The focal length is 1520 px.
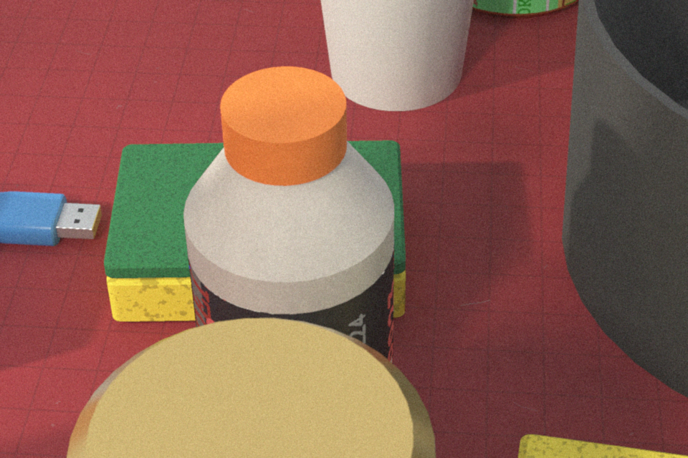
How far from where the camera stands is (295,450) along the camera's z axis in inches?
10.47

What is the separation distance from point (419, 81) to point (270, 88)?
6.65 inches

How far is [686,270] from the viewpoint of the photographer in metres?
0.41

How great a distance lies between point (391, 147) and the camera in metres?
0.48

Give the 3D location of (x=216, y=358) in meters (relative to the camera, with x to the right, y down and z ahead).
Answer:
(-0.024, 0.024, 0.282)

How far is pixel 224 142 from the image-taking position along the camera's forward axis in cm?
36.3

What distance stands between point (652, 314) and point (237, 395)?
18.5 centimetres

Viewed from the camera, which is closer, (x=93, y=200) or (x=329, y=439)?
(x=329, y=439)

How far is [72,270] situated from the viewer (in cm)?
47.9

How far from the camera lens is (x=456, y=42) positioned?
1.726ft

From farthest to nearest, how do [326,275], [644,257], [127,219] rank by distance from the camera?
[127,219], [644,257], [326,275]

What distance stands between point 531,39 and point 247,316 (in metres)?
0.23

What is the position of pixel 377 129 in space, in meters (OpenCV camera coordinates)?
(0.012, -0.035, 0.529)

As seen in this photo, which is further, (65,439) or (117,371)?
(65,439)

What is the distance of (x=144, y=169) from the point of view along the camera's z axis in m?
0.47

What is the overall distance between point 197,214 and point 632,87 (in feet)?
0.38

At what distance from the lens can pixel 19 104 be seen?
54.3cm
